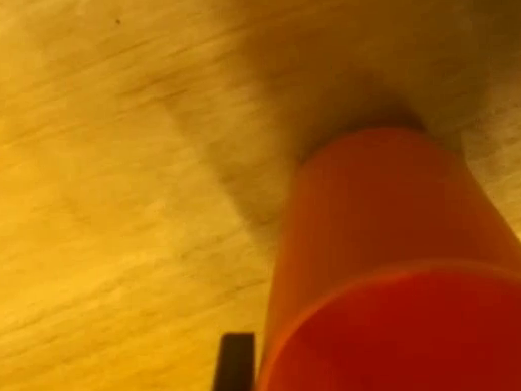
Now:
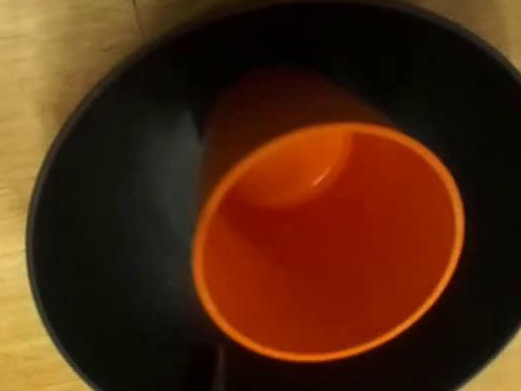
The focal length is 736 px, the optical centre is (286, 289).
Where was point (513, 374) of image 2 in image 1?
out of view
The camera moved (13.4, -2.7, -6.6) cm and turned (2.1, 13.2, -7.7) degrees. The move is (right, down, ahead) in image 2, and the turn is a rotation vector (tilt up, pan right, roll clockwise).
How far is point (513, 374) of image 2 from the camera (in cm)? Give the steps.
In image 1: out of view, so can't triangulate
Depth ≈ 36.4 cm
